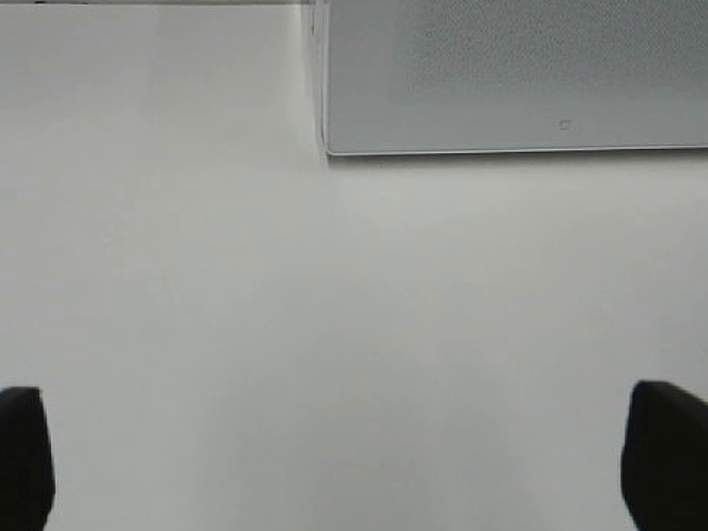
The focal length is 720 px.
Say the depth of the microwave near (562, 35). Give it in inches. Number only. 18.0
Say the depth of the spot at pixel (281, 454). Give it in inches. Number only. 15.3
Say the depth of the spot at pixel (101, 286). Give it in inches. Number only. 18.1
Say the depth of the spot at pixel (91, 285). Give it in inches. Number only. 18.1
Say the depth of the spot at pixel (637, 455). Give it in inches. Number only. 4.7
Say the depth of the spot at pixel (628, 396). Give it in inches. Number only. 16.3
